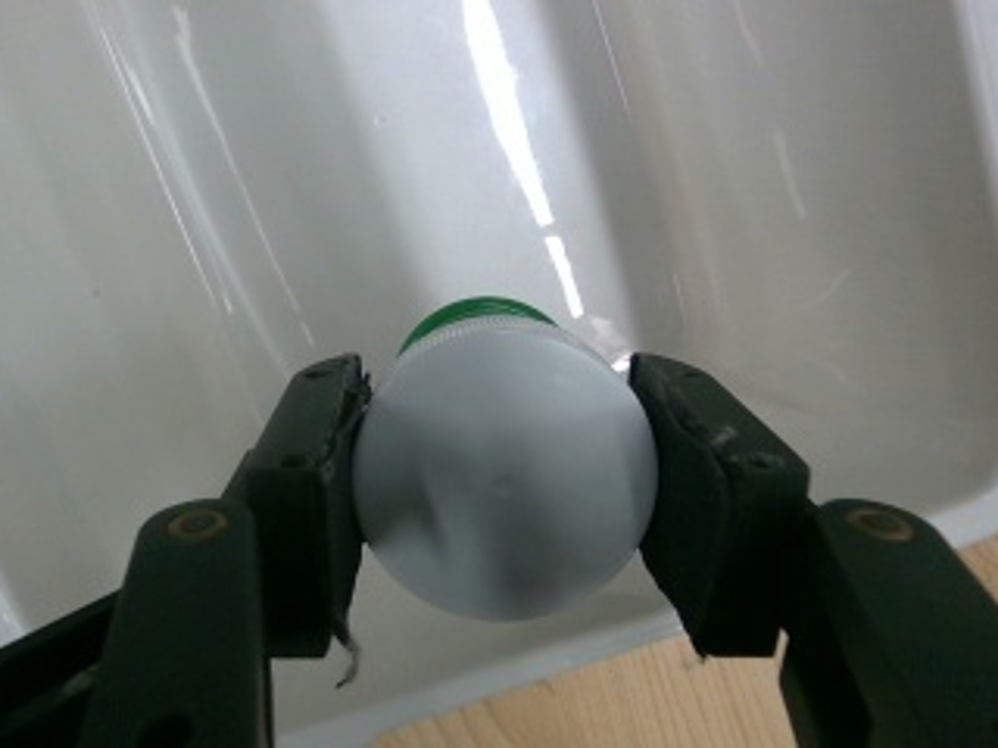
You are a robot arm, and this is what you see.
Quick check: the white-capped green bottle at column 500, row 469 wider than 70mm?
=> nope
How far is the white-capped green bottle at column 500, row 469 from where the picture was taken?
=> The white-capped green bottle at column 500, row 469 sits about 8.6cm away.
